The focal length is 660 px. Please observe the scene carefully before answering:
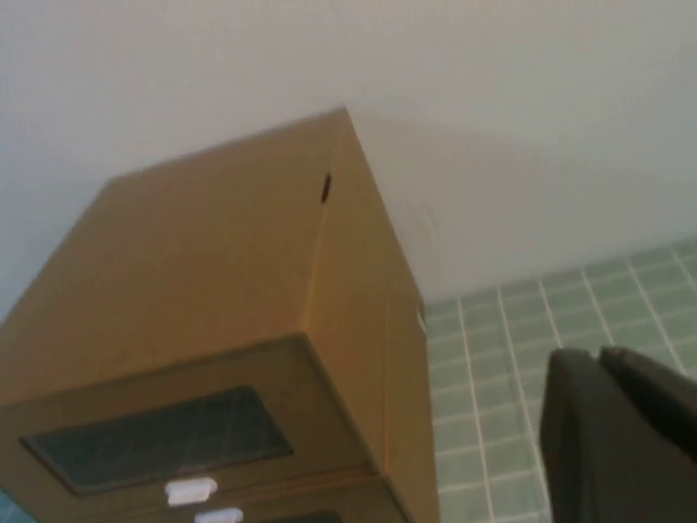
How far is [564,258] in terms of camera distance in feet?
2.49

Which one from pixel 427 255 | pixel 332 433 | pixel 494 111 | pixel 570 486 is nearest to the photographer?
pixel 570 486

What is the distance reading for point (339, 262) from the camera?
0.51 m

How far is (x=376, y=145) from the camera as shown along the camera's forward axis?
0.69 meters

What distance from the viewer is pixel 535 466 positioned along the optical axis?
0.58 m

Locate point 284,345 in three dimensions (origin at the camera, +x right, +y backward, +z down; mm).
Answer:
(-33, -400, 47)

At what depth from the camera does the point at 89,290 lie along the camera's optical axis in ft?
1.79

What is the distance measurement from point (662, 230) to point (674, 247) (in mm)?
24

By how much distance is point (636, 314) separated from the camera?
0.68m

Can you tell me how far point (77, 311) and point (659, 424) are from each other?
1.688ft

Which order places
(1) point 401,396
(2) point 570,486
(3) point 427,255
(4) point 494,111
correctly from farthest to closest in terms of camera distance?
(3) point 427,255, (4) point 494,111, (1) point 401,396, (2) point 570,486

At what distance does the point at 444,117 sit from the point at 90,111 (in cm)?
36.8

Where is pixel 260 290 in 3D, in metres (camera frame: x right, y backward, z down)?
(-0.054, -0.447, 0.014)

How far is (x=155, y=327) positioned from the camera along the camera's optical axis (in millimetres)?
457

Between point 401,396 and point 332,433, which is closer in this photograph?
point 332,433

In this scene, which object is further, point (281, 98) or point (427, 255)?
point (427, 255)

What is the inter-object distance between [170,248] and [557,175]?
16.02 inches

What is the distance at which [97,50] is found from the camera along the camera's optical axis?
2.153 feet

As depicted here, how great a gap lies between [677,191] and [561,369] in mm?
684

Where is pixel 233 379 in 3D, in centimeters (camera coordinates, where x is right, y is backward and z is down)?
(-6.8, -42.0, 7.1)

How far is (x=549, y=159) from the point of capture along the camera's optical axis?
0.69m

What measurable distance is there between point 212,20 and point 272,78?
3.03 inches
